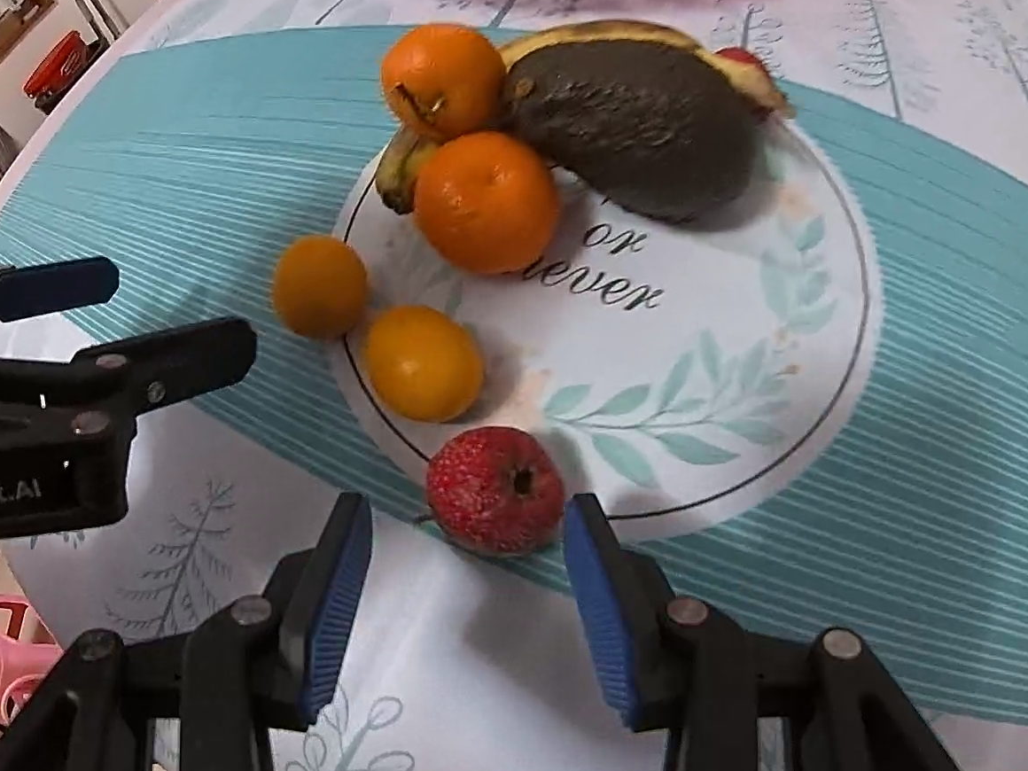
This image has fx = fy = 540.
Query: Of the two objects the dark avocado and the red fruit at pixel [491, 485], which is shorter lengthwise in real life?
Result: The red fruit.
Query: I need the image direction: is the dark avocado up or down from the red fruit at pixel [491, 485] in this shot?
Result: Up.
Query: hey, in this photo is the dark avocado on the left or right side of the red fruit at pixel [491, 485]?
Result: Right.
